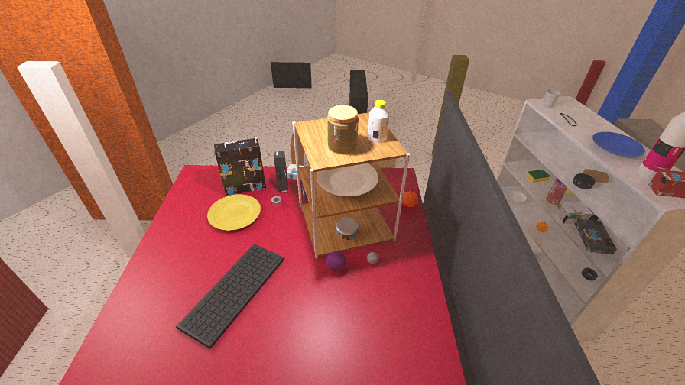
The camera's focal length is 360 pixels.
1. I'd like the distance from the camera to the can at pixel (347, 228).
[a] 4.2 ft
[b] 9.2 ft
[a]
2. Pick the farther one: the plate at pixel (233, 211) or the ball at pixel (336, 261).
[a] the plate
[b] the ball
[a]
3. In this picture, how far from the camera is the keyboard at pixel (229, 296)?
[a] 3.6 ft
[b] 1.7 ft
[a]
